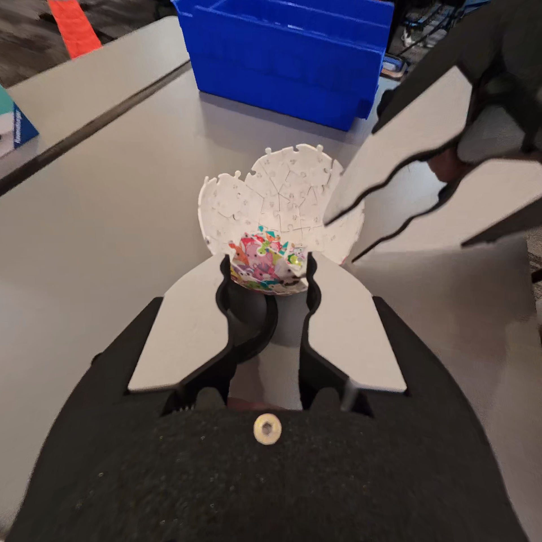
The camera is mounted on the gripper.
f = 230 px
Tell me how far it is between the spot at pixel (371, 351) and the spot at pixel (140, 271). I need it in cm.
about 22.3 cm

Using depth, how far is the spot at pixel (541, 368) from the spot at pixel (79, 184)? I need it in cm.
about 51.8 cm

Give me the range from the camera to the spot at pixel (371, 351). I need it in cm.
about 7.0 cm

